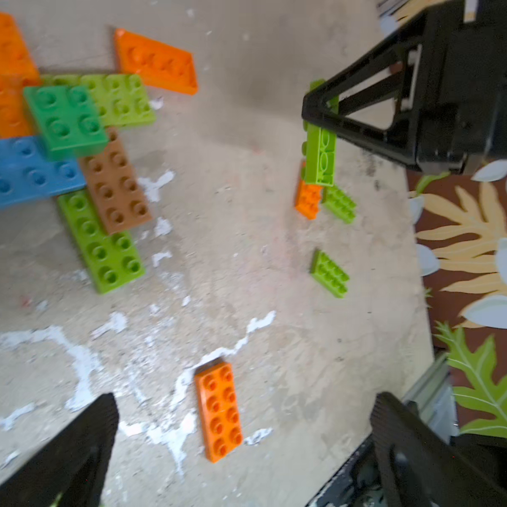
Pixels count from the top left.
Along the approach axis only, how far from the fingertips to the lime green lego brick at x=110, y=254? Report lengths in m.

I'd say 0.104 metres.

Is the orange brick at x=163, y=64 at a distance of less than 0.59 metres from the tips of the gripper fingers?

yes

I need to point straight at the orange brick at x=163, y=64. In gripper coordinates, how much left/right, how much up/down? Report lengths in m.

It's 0.070 metres to the left and 0.109 metres up in the gripper's frame.

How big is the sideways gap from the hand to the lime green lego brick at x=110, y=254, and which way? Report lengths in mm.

Roughly 92 millimetres to the left.

